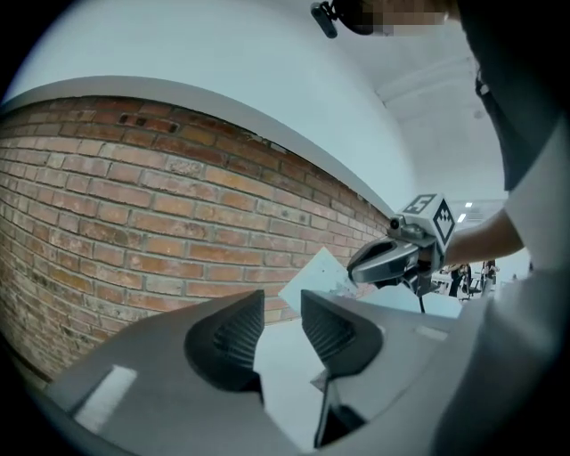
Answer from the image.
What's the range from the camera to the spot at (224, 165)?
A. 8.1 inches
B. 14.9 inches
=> B.
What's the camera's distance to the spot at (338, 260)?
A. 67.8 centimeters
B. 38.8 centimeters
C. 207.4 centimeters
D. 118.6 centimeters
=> A.
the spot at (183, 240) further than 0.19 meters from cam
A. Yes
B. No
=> A.
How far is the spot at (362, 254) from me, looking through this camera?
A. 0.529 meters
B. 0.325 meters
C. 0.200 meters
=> C.
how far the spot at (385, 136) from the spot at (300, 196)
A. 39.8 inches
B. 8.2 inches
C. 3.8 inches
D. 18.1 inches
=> A.
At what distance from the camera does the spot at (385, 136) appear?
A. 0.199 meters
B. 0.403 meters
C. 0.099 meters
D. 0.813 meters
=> D.
